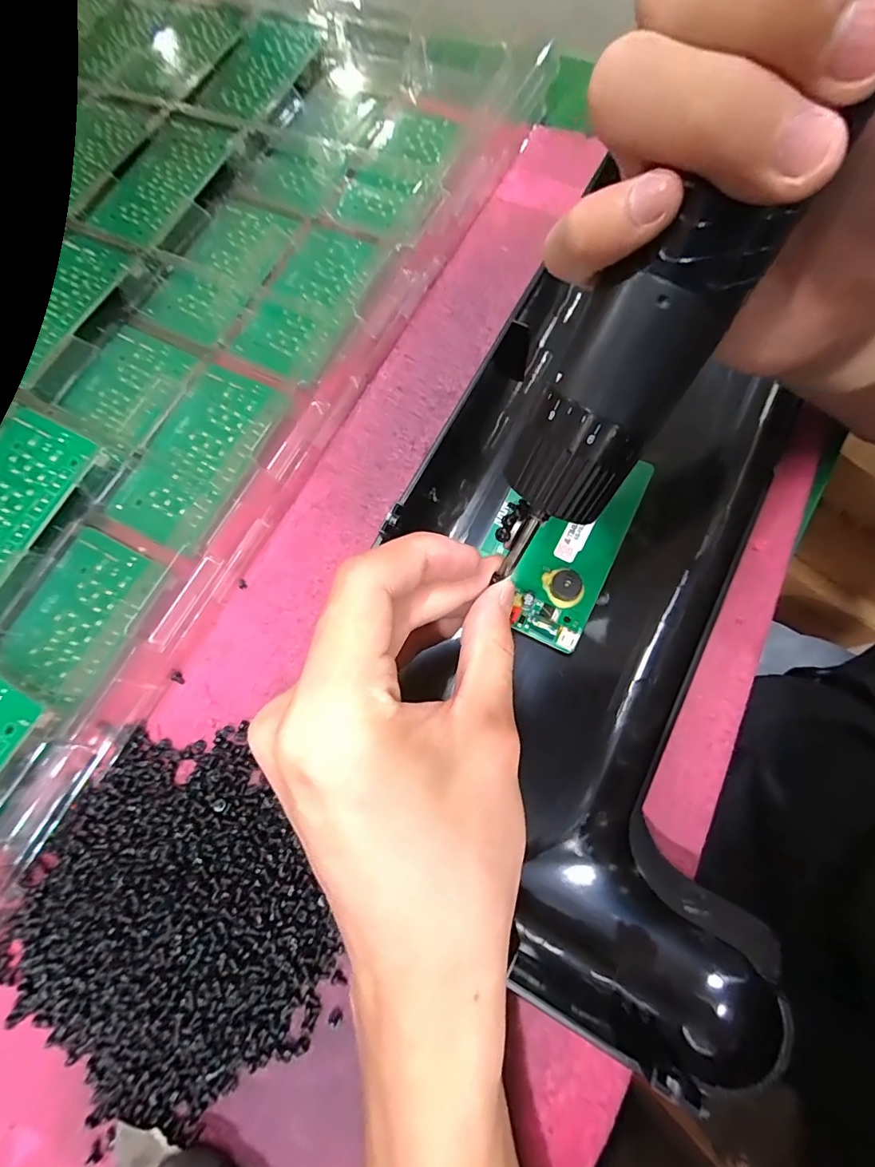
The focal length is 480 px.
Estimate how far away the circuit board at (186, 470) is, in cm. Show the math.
Opposite edges: (252, 379), (144, 536)
True size ≈ 10.6 cm
Apparent size = √((252 - 144)² + (536 - 379)²) = 191 px
Depth = focal length × true size / apparent size = 480 × 10.6 / 191 = 26.6 cm
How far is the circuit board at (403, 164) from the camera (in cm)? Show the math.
Opposite edges: (422, 112), (370, 231)
True size ≈ 8.6 cm
Apparent size = √((422 - 370)² + (231 - 112)²) = 130 px
Depth = focal length × true size / apparent size = 480 × 8.6 / 130 = 31.8 cm
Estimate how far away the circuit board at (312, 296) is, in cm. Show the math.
Opposite edges: (352, 235), (268, 369)
True size ≈ 9.6 cm
Apparent size = √((352 - 268)² + (369 - 235)²) = 158 px
Depth = focal length × true size / apparent size = 480 × 9.6 / 158 = 29.2 cm
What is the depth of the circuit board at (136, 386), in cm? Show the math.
Opposite edges: (161, 340), (95, 431)
True size ≈ 6.7 cm
Apparent size = √((161 - 95)² + (431 - 340)²) = 112 px
Depth = focal length × true size / apparent size = 480 × 6.7 / 112 = 28.7 cm
